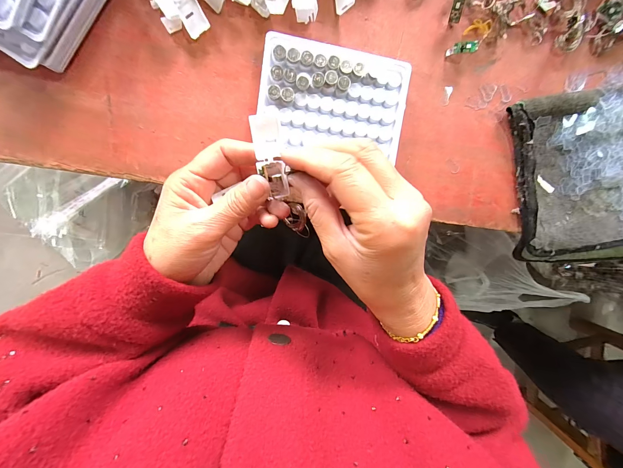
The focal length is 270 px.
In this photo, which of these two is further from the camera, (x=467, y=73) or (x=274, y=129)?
(x=467, y=73)

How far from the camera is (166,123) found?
0.800 ft

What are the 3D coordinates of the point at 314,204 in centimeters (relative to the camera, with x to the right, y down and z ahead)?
(0.2, -1.9, 17.0)

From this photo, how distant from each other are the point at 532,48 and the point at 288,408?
1.291 ft

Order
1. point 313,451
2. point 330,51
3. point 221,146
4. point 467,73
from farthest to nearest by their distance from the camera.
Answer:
point 467,73, point 330,51, point 221,146, point 313,451

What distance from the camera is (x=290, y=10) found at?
0.24 m

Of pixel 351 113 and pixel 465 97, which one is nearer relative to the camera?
pixel 351 113

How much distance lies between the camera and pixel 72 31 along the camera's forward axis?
0.699 ft

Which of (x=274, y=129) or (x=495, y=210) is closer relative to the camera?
(x=274, y=129)

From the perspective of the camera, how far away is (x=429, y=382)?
20.6 centimetres

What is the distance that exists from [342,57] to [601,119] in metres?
0.28

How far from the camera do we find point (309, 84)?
23.0cm

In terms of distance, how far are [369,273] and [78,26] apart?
29.5 centimetres

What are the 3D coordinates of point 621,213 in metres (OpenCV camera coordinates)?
(0.344, -0.023, 0.299)

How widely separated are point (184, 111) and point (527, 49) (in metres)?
0.34

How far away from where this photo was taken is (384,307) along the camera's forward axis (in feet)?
0.60

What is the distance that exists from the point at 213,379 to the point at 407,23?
34.5 centimetres

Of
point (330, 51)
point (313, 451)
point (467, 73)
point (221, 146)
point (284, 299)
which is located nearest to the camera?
point (313, 451)

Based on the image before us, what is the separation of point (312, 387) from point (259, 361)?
4.2 centimetres

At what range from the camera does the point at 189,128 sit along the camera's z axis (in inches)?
9.67

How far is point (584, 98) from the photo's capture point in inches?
10.65

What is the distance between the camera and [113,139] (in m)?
0.24

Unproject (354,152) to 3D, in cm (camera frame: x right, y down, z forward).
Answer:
(2.4, -4.6, 15.1)
